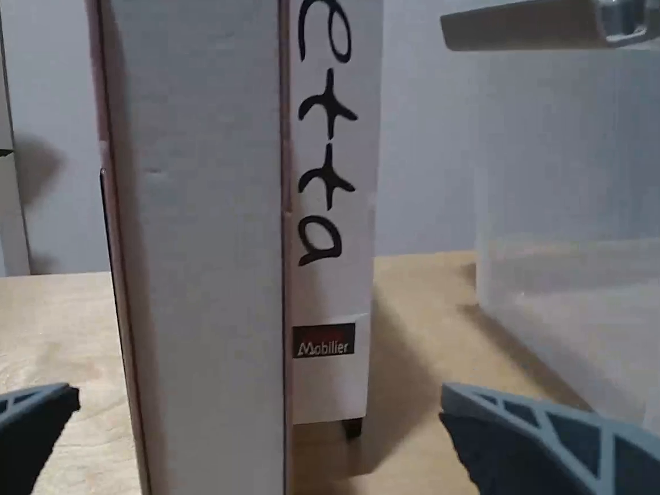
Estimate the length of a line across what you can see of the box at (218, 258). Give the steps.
Physical span ≈ 4.0 cm
Edge pixels: (110, 258), (284, 258)
Span in pixels = 284 - 110 = 174 px
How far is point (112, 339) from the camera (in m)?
0.380
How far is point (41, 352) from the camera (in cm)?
36.1
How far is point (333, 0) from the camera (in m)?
0.183
